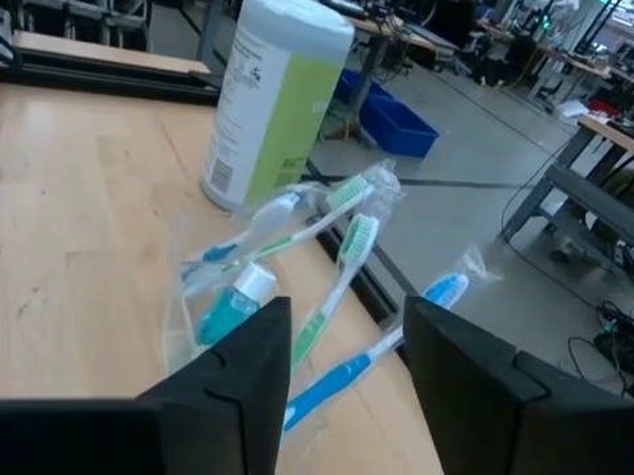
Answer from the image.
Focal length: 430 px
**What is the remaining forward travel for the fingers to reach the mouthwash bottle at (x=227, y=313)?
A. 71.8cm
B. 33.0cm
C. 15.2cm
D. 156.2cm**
C. 15.2cm

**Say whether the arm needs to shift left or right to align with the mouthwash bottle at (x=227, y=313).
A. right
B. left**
B. left

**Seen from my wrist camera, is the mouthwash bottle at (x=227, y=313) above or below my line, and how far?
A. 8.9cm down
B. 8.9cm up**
A. 8.9cm down

